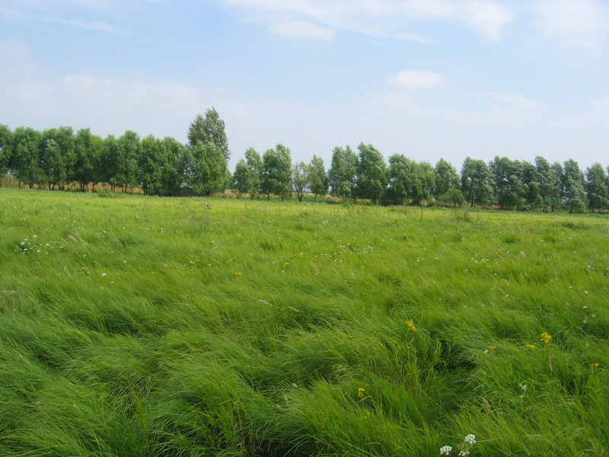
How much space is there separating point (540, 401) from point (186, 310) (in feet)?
10.2

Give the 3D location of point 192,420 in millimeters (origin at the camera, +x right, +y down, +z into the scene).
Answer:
(-674, 1157, 2061)

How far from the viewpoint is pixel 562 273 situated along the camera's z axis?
15.4 feet

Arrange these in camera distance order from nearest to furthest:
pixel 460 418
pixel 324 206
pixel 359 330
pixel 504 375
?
1. pixel 460 418
2. pixel 504 375
3. pixel 359 330
4. pixel 324 206

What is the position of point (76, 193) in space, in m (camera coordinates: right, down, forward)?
(-23.53, -3.57, 35.19)

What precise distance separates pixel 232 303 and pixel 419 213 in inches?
606

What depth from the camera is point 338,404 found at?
6.78ft

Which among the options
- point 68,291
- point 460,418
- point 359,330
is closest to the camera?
point 460,418

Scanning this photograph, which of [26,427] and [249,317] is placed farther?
[249,317]

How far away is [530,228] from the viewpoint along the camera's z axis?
11555mm

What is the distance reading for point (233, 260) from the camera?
18.6 feet

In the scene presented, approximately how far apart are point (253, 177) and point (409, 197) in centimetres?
2903

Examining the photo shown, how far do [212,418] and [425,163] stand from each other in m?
71.2

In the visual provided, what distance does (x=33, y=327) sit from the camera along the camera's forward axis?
121 inches

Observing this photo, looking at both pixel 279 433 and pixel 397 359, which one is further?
pixel 397 359

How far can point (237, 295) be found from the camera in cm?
394

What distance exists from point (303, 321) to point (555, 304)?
2.63 metres

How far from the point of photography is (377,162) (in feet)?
203

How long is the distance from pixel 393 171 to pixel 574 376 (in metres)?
62.9

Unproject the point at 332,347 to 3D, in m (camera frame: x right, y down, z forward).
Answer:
(0.22, 0.96, 2.76)

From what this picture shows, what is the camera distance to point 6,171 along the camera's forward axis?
177ft

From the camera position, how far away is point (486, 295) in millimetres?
3900

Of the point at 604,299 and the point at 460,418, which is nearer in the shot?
the point at 460,418
